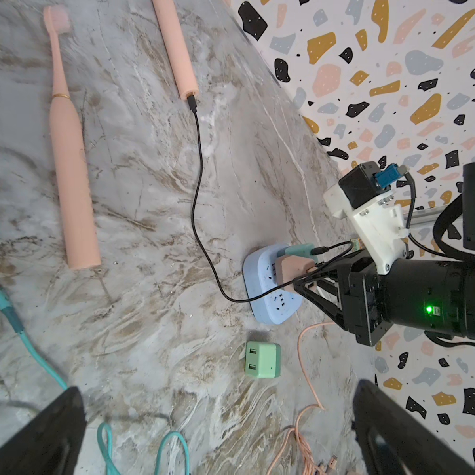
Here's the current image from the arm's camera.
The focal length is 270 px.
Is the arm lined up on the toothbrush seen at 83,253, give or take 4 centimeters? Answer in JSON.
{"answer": false}
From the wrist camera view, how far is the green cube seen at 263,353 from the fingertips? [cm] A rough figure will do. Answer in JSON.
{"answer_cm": 26}
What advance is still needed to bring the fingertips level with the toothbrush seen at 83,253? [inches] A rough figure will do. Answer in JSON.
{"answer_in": 5}
